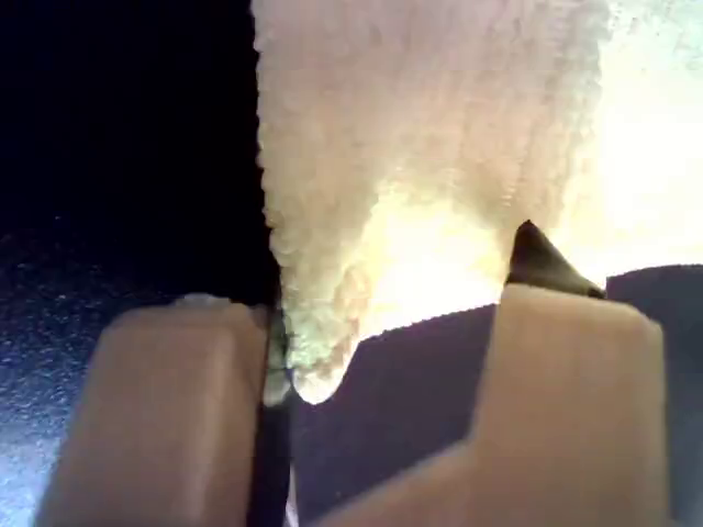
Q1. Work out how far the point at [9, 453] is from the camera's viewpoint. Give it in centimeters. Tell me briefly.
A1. 16.7 centimetres, roughly.

